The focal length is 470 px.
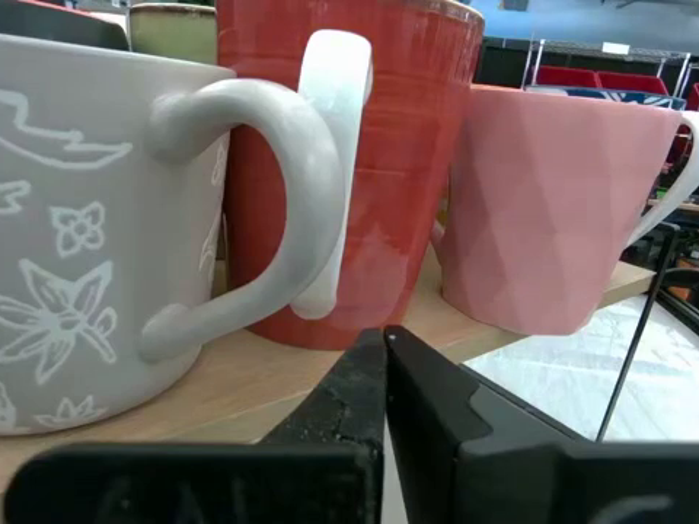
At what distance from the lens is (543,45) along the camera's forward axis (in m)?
4.487

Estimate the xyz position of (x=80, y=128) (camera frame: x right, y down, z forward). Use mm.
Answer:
(-51, -25, 87)

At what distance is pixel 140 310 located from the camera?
11.1 centimetres

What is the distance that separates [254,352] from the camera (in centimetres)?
16.3

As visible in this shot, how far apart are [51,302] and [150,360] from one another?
0.030 meters

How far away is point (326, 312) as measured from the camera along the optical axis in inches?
6.00

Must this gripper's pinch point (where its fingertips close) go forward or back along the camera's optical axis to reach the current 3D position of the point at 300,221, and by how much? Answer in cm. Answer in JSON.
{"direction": "back", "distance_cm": 2.2}

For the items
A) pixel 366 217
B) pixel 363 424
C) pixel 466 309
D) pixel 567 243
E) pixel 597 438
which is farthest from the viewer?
pixel 597 438

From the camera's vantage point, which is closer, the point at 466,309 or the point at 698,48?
the point at 466,309

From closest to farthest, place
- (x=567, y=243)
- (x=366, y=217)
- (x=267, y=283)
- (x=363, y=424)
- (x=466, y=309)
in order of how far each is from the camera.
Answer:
(x=363, y=424) → (x=267, y=283) → (x=366, y=217) → (x=567, y=243) → (x=466, y=309)

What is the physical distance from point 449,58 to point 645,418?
16.05 inches

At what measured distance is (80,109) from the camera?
0.086 metres

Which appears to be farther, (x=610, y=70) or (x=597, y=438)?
(x=610, y=70)

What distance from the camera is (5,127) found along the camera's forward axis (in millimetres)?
81

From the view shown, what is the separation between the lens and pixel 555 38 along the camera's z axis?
4.462 m

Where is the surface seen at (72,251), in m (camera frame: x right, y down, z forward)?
(-0.057, -0.002, 0.094)

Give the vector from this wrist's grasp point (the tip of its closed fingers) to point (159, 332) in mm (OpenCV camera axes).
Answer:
(-53, -2, 4)

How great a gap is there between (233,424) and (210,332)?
0.037 meters

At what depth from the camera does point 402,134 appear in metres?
0.147

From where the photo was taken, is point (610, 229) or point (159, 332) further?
point (610, 229)

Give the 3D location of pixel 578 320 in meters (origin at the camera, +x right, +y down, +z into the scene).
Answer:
(0.104, 0.027, 0.216)

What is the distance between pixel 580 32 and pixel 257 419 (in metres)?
5.268

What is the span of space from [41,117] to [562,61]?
5200mm

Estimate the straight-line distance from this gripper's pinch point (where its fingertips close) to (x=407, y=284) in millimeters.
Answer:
79

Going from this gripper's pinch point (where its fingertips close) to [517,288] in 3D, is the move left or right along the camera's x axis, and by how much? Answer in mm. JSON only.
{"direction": "right", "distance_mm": 65}

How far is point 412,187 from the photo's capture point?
15.9 cm
